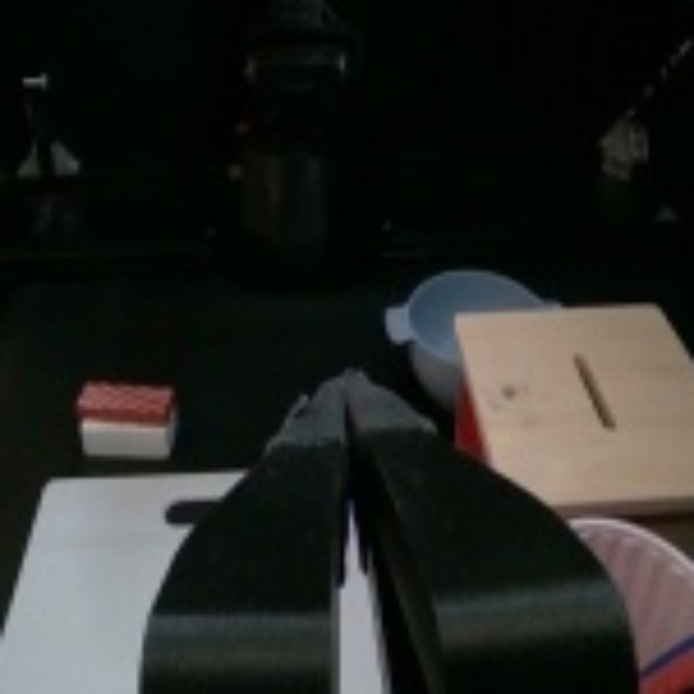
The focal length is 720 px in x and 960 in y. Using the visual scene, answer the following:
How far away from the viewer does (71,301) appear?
2.458 ft

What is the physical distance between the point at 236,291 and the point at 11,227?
30.6cm

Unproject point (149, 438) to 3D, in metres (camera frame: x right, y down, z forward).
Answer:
(-0.160, 0.056, 0.575)

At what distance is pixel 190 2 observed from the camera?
85.5 cm

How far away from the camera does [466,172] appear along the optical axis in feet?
3.176

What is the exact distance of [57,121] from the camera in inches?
35.41

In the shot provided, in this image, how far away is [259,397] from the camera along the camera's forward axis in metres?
0.643

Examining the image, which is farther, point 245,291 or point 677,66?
point 677,66

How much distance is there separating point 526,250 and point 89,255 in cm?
49.0

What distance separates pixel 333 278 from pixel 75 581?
0.362 m

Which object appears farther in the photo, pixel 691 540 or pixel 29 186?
pixel 29 186

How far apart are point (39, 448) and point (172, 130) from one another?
0.431 meters

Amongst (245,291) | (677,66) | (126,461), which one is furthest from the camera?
(677,66)

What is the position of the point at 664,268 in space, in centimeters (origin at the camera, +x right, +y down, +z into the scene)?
(35.5, -6.6, 81.9)

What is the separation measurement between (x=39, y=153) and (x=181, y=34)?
219mm

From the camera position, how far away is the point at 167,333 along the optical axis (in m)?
0.709

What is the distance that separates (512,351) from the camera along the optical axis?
0.495 metres

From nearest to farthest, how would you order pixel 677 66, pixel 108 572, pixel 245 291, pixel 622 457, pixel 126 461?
pixel 622 457 → pixel 108 572 → pixel 126 461 → pixel 245 291 → pixel 677 66

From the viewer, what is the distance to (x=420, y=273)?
2.624 feet

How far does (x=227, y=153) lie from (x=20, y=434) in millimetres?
436

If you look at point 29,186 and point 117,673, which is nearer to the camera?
point 117,673

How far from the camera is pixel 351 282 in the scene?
2.570ft

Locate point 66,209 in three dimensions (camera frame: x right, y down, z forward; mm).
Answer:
(-352, -130, 883)
